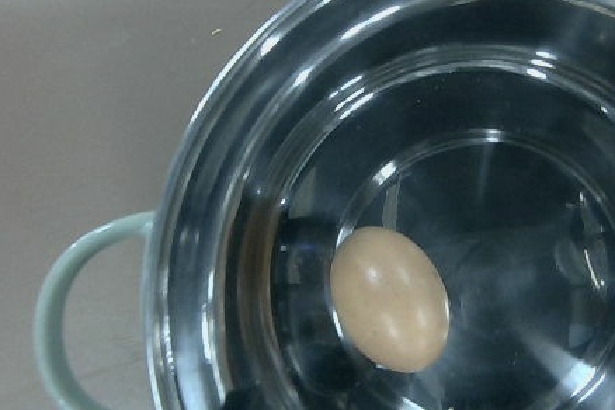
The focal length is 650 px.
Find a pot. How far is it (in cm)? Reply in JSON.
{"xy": [556, 98], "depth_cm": 26.7}
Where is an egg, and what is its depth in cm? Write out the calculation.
Pixel: (388, 291)
Endpoints: (338, 248), (441, 352)
Span in the image = √((441 - 338)² + (352 - 248)²) = 146 px
Actual span ≈ 6.0 cm
Distance = focal length × actual span / span in the image = 650 × 6.0 / 146 = 26.7 cm
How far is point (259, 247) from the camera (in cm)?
23.0
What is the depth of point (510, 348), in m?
0.29
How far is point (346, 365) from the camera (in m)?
0.27
